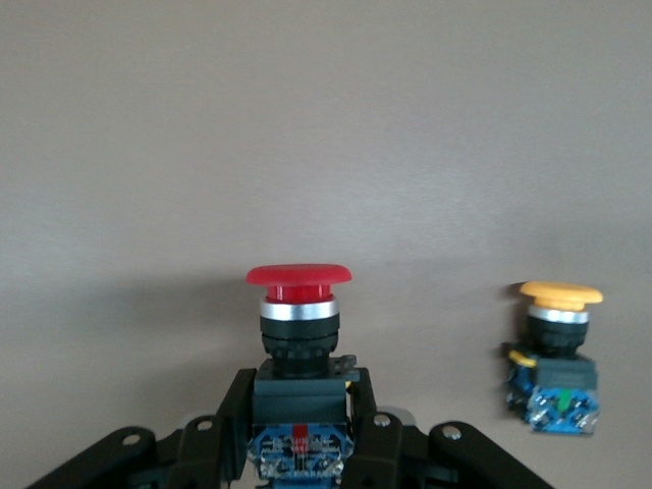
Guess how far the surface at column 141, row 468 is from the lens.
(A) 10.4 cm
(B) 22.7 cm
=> A
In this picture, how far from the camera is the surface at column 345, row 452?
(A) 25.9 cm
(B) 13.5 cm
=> B
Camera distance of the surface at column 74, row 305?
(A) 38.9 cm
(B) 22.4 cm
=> B
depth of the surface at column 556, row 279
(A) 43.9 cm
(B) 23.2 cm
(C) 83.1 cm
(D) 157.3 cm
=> B
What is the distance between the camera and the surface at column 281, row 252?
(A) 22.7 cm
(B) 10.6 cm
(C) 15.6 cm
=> A
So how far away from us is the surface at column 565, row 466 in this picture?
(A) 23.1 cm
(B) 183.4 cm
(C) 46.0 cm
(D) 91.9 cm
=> A
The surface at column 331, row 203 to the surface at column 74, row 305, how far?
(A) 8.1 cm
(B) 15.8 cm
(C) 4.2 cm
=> B
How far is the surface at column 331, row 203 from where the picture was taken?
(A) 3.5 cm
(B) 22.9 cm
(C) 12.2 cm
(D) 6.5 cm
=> B
